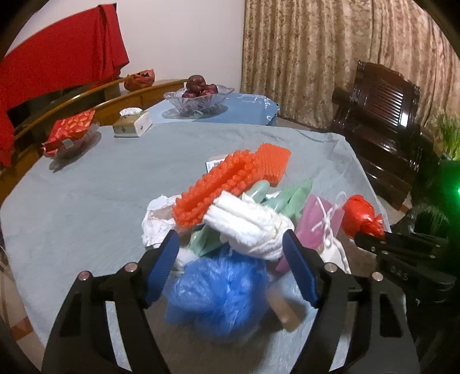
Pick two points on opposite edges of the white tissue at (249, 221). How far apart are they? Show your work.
Physical span ≈ 4.4 cm
Edge pixels: (234, 250), (259, 204)
Span in the image = √((259 − 234)² + (250 − 204)²) = 52 px
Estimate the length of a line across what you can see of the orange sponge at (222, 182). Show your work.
Physical span ≈ 10.5 cm
Edge pixels: (174, 218), (258, 157)
Span in the image = √((258 − 174)² + (218 − 157)²) = 104 px
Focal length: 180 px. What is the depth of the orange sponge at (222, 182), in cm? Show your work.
Distance from the camera = focal length × physical span / span in the image = 180 × 10.5 / 104 = 18.2 cm
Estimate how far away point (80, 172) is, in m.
0.349
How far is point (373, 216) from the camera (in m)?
0.160
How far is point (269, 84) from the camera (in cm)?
200.7
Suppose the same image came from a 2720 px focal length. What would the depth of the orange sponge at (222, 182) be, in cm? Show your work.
Distance from the camera = focal length × physical span / span in the image = 2720 × 10.5 / 104 = 274.6 cm
